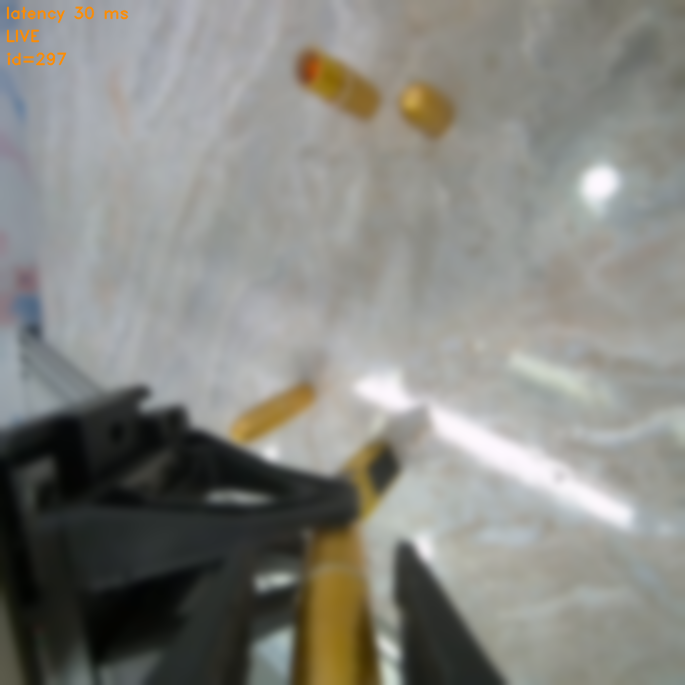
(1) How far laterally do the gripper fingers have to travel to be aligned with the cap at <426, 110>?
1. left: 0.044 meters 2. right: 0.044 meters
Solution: 2
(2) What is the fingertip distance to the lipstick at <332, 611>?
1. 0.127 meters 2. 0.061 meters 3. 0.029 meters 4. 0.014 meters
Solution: 4
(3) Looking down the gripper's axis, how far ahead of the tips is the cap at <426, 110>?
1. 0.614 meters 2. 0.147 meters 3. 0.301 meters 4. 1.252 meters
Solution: 2
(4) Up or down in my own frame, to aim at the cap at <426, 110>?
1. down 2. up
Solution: 2
